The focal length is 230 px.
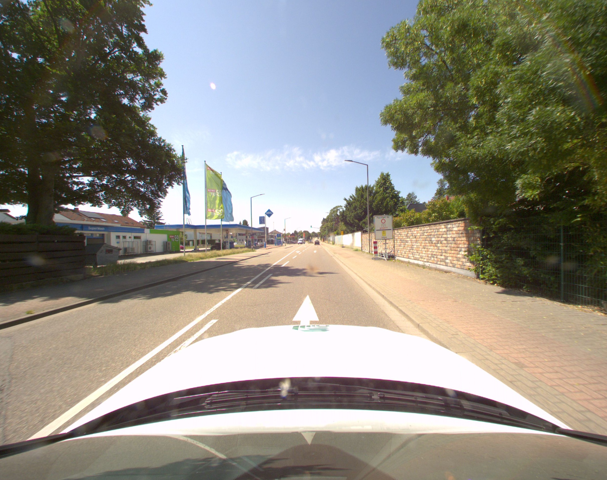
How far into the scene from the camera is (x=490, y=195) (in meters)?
5.64

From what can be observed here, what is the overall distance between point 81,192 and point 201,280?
42.8ft

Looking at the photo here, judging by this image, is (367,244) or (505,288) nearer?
(505,288)

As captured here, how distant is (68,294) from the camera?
717 centimetres

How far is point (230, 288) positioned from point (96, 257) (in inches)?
467

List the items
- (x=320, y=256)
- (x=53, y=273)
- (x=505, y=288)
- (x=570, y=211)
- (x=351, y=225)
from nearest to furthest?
(x=570, y=211) < (x=505, y=288) < (x=53, y=273) < (x=320, y=256) < (x=351, y=225)

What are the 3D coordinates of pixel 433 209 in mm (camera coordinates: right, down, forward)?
(6410, -1447, 11623)

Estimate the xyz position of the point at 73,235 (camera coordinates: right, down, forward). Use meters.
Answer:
(-9.79, -0.14, 9.51)

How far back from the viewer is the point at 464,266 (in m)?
7.97

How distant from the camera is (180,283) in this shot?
9.02 metres

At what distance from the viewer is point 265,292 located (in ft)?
21.8

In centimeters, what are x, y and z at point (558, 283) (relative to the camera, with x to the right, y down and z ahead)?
(609, 107, 552)

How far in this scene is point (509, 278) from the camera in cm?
621

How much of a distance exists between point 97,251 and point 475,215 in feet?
62.7

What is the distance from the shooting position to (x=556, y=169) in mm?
4113

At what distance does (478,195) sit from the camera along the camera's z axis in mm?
5728

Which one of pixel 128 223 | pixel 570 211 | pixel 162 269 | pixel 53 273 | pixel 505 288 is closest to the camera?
pixel 570 211

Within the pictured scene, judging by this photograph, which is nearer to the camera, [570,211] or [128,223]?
[570,211]

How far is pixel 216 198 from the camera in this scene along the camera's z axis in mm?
24367

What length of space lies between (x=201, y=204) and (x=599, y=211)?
83.3ft

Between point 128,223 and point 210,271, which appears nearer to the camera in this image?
point 210,271

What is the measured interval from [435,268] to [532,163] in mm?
6808

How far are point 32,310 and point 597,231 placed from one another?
41.0ft
